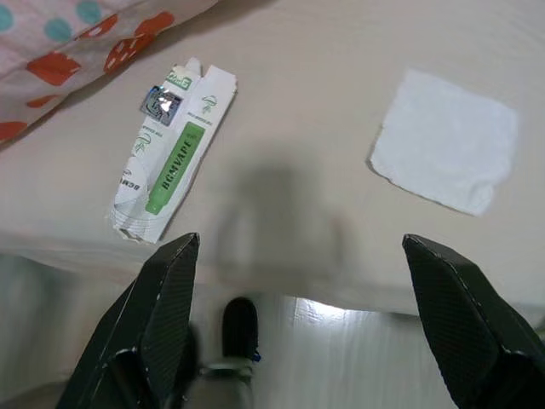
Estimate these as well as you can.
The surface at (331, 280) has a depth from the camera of 0.277m.
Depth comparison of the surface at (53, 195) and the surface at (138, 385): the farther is the surface at (53, 195).
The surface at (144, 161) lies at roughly 0.266m from the camera.
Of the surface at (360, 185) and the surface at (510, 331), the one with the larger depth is the surface at (360, 185).
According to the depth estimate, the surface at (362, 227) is 0.264m from the camera.
